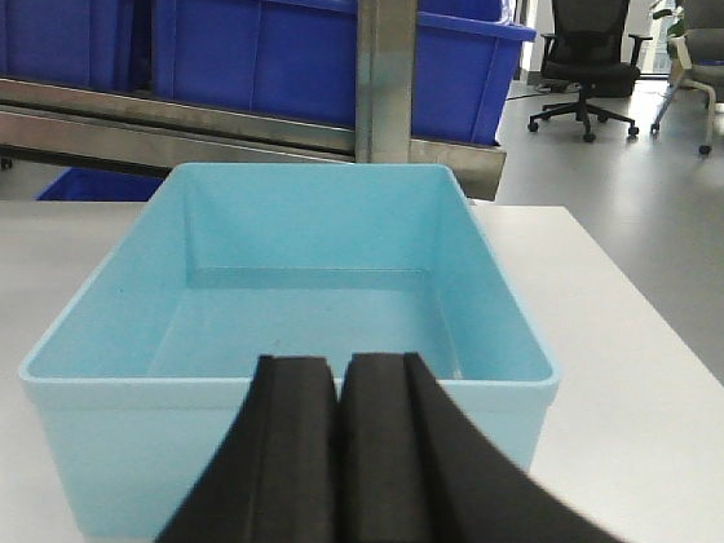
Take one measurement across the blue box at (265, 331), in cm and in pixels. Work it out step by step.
Actual size: about 25.5 cm
Endpoints: (20, 377), (509, 287)
Size in the image = sqrt((509 - 20)^2 + (377 - 287)^2) = 497 px
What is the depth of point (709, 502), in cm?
36.1
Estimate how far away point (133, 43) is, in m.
0.77
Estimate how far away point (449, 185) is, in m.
0.52
